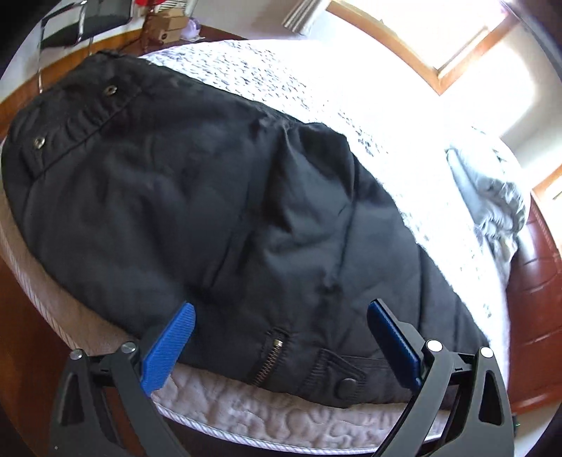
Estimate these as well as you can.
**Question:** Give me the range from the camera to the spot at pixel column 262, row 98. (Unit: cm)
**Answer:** Approximately 32.2 centimetres

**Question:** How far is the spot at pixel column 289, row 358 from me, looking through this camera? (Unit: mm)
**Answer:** Approximately 139 millimetres

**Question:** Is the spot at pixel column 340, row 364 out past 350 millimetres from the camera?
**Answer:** No

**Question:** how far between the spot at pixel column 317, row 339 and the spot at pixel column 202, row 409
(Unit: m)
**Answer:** Approximately 0.108 metres

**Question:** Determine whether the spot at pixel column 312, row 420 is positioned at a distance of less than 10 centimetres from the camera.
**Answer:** No

